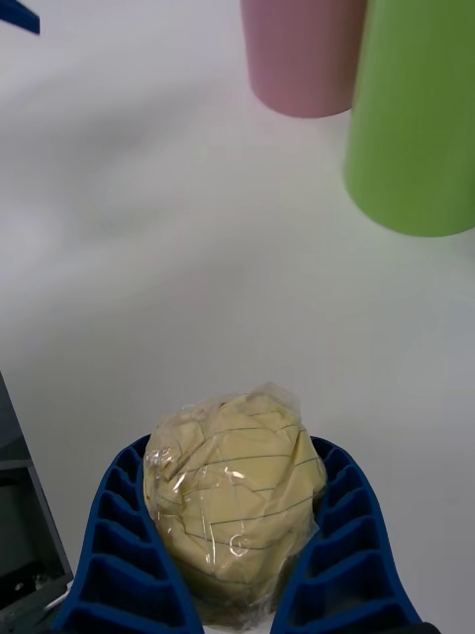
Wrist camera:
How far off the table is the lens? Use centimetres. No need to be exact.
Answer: 32
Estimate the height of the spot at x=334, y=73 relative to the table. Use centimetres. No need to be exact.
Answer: 5
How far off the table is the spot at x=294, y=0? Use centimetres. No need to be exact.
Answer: 11
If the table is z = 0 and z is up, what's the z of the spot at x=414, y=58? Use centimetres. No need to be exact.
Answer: 15
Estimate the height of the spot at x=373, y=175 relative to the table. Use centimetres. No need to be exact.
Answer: 5
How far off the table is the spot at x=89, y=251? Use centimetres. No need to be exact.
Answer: 0
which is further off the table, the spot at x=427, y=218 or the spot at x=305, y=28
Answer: spot at x=305, y=28
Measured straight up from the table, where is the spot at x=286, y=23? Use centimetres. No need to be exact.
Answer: 9
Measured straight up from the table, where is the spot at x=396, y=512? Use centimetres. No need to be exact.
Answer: 0
